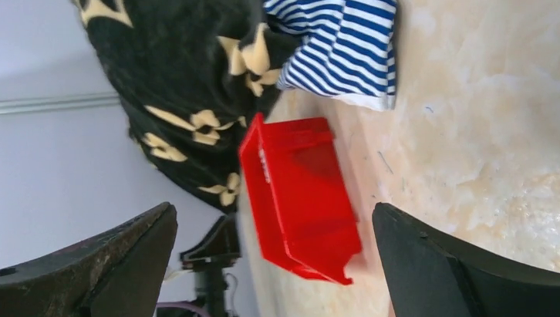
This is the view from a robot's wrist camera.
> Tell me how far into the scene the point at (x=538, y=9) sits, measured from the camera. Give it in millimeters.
147 millimeters
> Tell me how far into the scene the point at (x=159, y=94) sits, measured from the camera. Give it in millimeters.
502 millimeters
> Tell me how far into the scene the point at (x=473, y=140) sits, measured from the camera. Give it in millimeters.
190 millimeters
